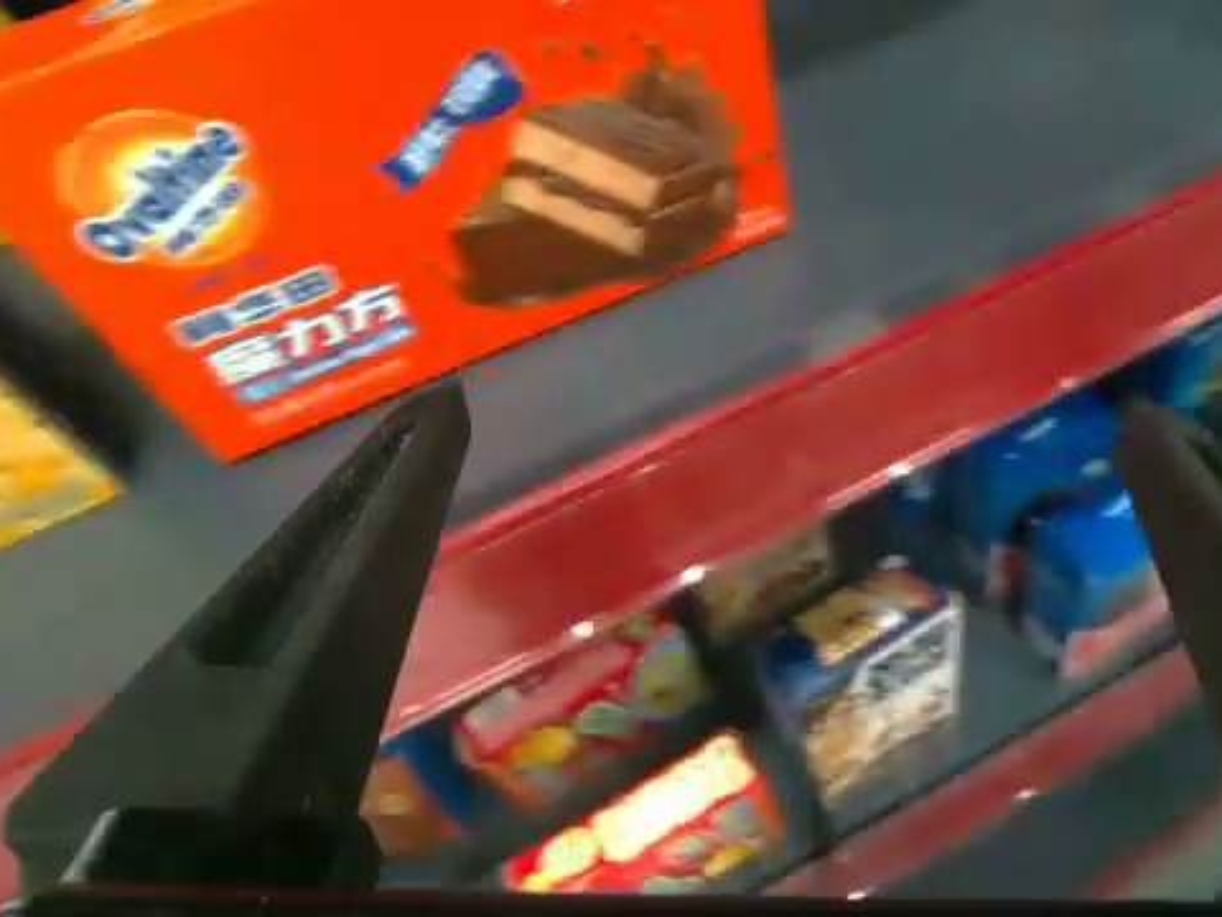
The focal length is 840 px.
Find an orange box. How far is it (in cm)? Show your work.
Pixel: (327, 189)
Edges: (1, 229), (780, 229)
Apparent span = 780 - 1 = 779 px
Real span: about 18.7 cm
Distance = focal length * real span / apparent span = 840 * 18.7 / 779 = 20.2 cm
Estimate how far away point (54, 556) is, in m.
0.218
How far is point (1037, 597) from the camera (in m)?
0.526
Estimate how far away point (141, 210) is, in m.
0.181
